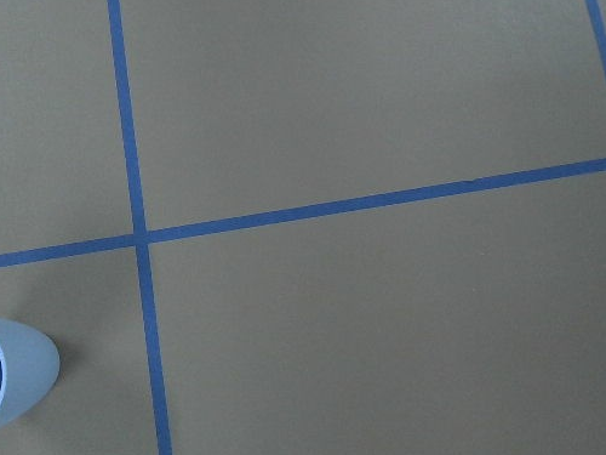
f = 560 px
The depth of pixel [509, 7] is 47 cm.
Looking through the camera, pixel [324, 341] is about 43 cm away.
Seen from the camera, pixel [230, 130] lies at a depth of 46 cm.
The distance from the camera to pixel [481, 35] is 47 cm.
In camera coordinates, pixel [18, 454] has a depth of 42 cm.
The estimated depth of pixel [390, 51] from the camera is 47 cm.
